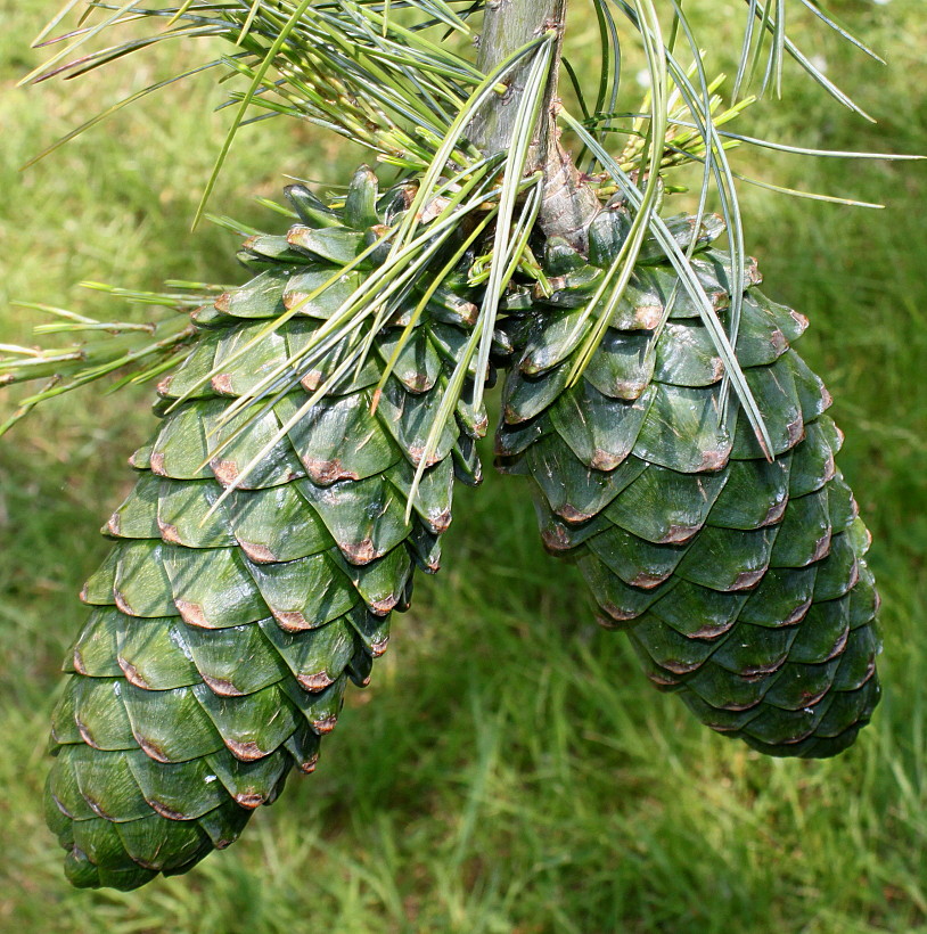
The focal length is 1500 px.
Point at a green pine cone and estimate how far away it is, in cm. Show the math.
Pixel: (252, 568)
Edge pixels: (115, 882), (405, 193)
Size in pixels = √((405 - 115)² + (882 - 193)²) = 748 px
Real size ≈ 15.0 cm
Depth = focal length × real size / size in pixels = 1500 × 15.0 / 748 = 30.1 cm
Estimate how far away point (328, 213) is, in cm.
30.8
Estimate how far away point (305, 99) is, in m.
0.317
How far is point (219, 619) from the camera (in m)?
0.296
